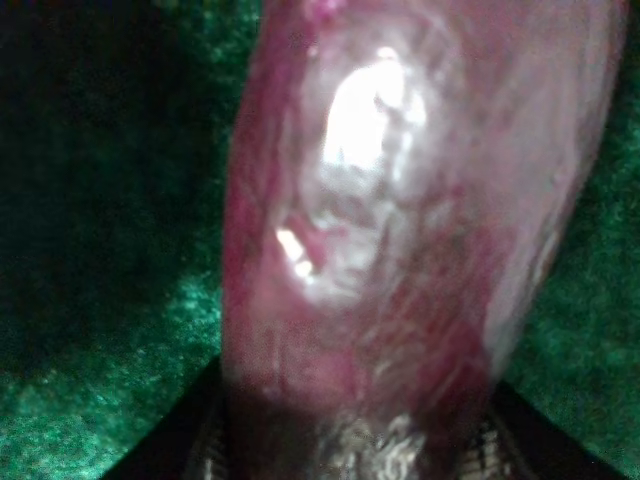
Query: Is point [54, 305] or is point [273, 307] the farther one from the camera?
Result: point [54, 305]
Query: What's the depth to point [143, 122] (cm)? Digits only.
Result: 10.4
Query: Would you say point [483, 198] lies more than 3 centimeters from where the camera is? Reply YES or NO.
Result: YES.
